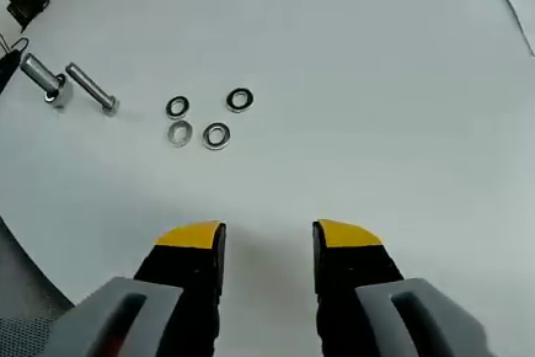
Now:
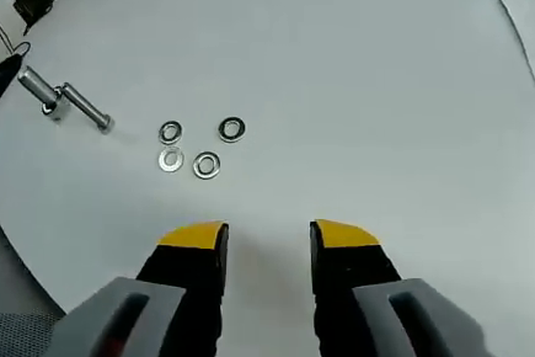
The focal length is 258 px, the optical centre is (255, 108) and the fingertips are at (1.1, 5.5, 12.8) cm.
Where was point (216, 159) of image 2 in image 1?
[225, 130]
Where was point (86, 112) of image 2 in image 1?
[91, 93]
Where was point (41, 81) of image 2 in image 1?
[43, 69]
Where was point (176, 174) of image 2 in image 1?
[184, 149]
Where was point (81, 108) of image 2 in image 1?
[86, 89]
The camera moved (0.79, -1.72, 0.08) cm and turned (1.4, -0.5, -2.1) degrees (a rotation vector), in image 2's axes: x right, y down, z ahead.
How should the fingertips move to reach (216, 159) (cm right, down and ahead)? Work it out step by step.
Same point in image 1: (225, 130)
Lens distortion: small
Corrected for the turn = (225, 130) rotated by (-1.4, 0.5, 2.1) degrees = (226, 135)
Shift in y = 135 - 159 = -24 px
Pixels from centre = 135 - 108 = 27 px
Depth = (focal length · move down - pixels from centre · move ahead) / shift = (258 · (-1.72) - 27 · 0.08) / (-24) = (-443.76 - 2.16) / (-24) = -445.92 / (-24) = 18.6 cm
Right of the camera = (x - centre x) · depth / focal length = (216 - 255) · 18.6 / 258 = -2.8 cm
Down from the camera = (y - centre y) · depth / focal length = (159 - 108) · 18.6 / 258 = 3.7 cm
From the fingertips = (right, down, depth) - fingertips = (-2.8, 3.7, 18.6) - (1.1, 5.5, 12.8) = (-3.9, -1.8, 5.8) cm
Between the fingers? no
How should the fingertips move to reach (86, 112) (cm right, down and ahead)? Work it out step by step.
Same point in image 1: (91, 93)
Lens distortion: too large to triangulate
Depth ≈ 19.2 cm
Right of the camera ≈ -14.9 cm
Down from the camera ≈ 0.4 cm
From the fingertips = (right, down, depth) - fingertips = (-14.9, 0.4, 19.2) - (1.1, 5.5, 12.8) = (-16.0, -5.1, 6.4) cm
Between the fingers? no
